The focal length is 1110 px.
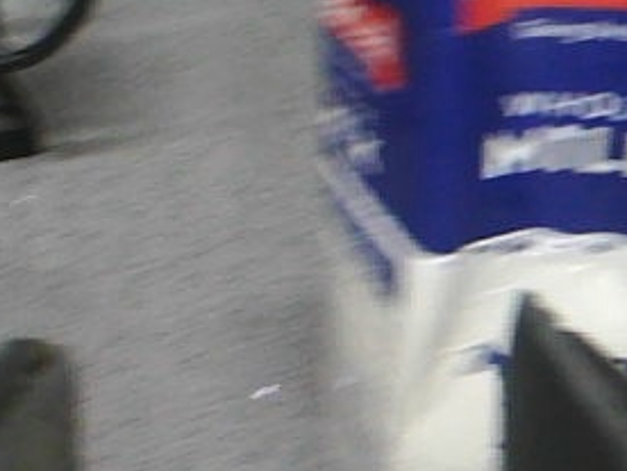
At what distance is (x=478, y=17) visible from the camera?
0.19 meters

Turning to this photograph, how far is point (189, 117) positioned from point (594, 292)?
1.018 feet

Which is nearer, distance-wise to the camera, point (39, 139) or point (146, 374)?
point (146, 374)

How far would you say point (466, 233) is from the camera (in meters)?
0.22

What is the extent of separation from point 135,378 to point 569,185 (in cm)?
18.8

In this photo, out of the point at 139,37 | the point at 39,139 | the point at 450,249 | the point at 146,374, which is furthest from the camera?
the point at 139,37

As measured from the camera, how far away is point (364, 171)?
235 millimetres

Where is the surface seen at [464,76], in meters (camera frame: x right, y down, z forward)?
(0.027, -0.028, 0.198)

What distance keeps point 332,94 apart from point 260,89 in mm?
298

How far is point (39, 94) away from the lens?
52.2 centimetres

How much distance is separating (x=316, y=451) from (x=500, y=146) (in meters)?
0.16

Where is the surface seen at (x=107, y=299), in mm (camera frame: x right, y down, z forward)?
(-72, 22, 393)

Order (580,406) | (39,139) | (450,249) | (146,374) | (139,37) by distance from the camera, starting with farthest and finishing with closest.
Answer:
(139,37) → (39,139) → (146,374) → (450,249) → (580,406)

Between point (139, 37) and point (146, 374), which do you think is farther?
point (139, 37)

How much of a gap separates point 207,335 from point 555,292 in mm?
174

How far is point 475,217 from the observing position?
0.704 feet

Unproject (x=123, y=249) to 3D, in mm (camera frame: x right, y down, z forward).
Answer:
(-71, 5, 419)

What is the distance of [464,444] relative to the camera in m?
0.25

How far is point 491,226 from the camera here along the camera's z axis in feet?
0.71

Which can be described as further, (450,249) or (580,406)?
(450,249)

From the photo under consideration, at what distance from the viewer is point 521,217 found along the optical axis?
21.6 centimetres

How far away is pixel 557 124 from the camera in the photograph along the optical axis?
0.20 meters

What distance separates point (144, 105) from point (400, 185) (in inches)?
12.59
